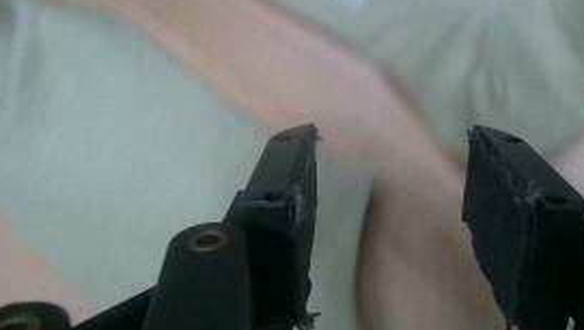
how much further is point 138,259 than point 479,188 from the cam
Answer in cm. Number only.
6.2

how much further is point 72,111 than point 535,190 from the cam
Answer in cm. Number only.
9.9

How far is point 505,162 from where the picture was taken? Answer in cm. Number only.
8.3

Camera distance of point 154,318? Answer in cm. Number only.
5.9

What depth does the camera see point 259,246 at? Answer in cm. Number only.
7.6

